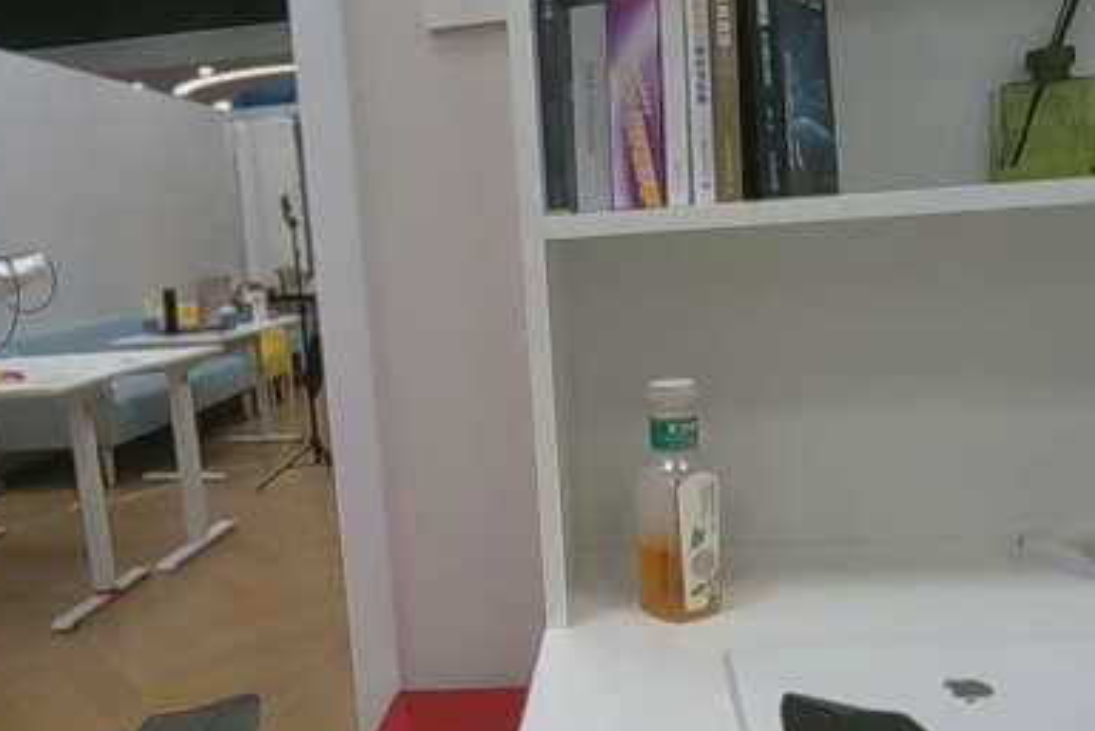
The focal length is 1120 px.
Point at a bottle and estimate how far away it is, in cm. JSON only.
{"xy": [678, 493], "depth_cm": 91.7}
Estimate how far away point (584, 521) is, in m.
1.16
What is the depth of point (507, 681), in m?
1.23
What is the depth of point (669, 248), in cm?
105.6
